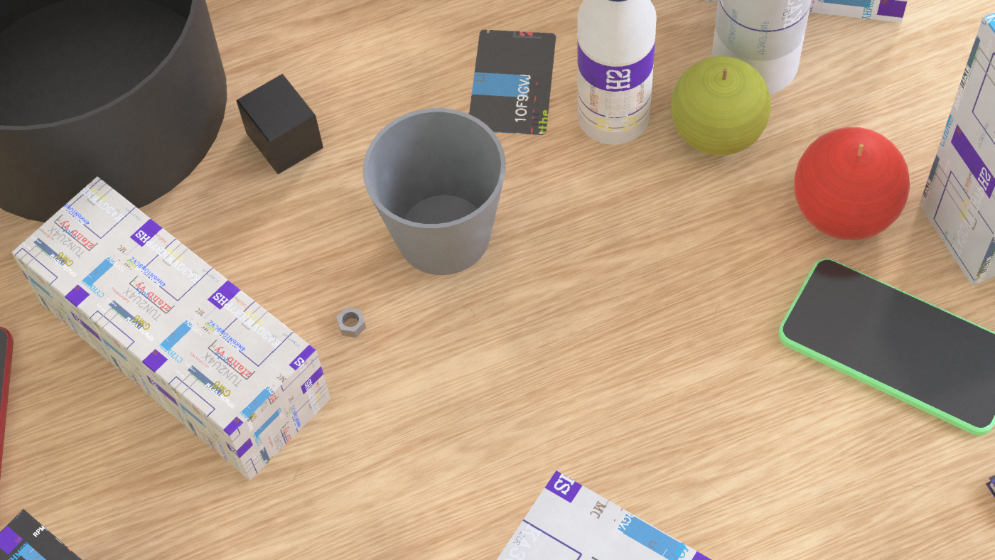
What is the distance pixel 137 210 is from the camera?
103.0cm

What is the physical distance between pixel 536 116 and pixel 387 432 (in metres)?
0.251

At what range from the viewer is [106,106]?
101.3 cm

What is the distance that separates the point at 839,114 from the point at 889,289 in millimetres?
142

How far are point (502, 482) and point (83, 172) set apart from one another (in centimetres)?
33.1

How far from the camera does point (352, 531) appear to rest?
3.260 feet

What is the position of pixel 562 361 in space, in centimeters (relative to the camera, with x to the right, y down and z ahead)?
(4.1, 5.1, 104.3)

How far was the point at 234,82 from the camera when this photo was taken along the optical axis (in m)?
1.160

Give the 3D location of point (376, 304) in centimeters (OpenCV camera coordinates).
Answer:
(-7.8, 1.6, 106.9)

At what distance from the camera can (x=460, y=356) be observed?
41.26 inches

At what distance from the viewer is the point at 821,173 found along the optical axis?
40.67 inches

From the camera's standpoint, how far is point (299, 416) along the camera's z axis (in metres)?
1.014

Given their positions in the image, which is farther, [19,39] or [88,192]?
[19,39]

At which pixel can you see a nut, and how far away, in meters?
(351, 315), 1.061 meters

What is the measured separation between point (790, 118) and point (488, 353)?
10.56 inches

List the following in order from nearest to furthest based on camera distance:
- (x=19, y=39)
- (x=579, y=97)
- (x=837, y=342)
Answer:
(x=837, y=342)
(x=579, y=97)
(x=19, y=39)

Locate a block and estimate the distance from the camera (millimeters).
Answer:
(280, 124), 1091 millimeters

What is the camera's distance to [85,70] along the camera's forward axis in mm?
1166

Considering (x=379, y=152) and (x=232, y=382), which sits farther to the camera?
(x=379, y=152)
